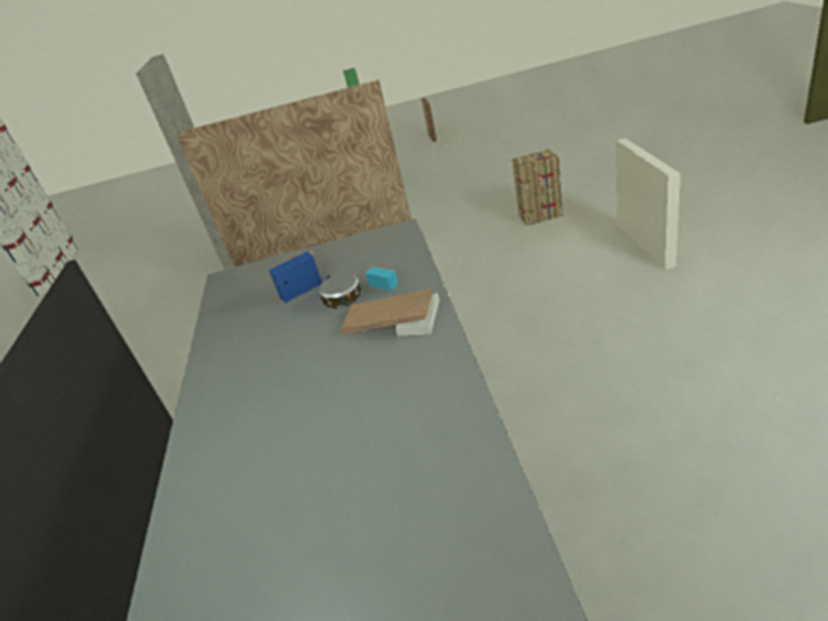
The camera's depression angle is 34°.
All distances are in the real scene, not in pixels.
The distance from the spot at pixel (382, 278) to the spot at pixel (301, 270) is 0.184 m.
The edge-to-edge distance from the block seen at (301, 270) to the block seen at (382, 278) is 0.119 m.
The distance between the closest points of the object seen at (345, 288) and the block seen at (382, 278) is 0.020 m.
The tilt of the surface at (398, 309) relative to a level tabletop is 8°.
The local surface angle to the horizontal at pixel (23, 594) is 90°.
